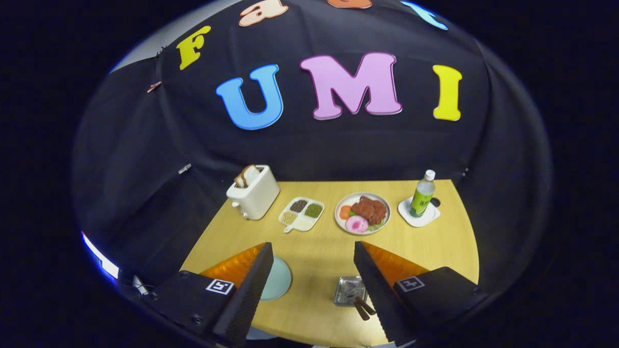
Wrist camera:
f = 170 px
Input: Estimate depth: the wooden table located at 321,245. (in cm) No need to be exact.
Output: 51 centimetres or so.
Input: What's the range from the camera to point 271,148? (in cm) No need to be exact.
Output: Roughly 81 centimetres.
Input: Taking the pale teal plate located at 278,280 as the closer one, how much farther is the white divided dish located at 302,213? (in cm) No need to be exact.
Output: About 24 centimetres.
